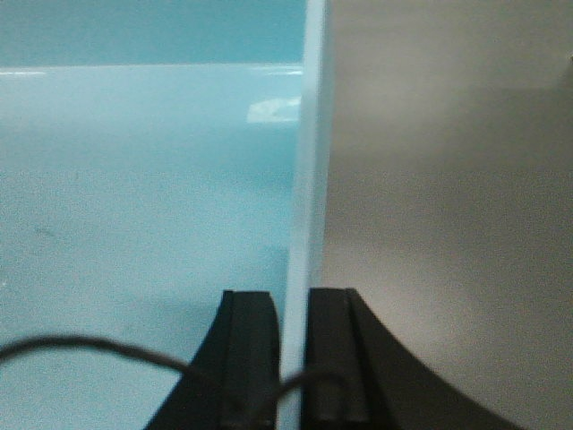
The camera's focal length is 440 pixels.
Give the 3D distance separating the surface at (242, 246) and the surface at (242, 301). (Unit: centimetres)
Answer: 9.8 centimetres
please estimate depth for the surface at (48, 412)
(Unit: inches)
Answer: 7.8 inches
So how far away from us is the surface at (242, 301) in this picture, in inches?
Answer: 4.3 inches
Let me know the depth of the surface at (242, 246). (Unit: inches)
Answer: 8.1 inches
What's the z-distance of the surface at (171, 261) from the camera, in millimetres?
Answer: 206 millimetres
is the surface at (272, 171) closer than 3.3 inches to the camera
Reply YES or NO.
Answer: NO
